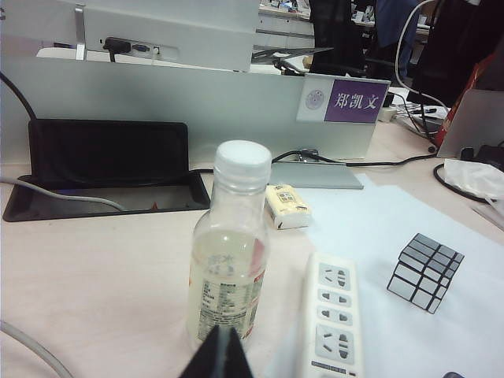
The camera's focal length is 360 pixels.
Operator: Along the image's horizontal axis, which side of the jaws does the white power strip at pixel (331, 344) fall on? Format: JSON
Robot: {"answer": "right"}
Operator: From the camera's view, to reach the bottle, which way must the white power strip travel horizontally? Format: JSON
Robot: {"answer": "left"}
Operator: Advancing 0.4 metres: do the gripper fingertips stop short of the bottle? Format: JSON
Robot: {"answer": false}
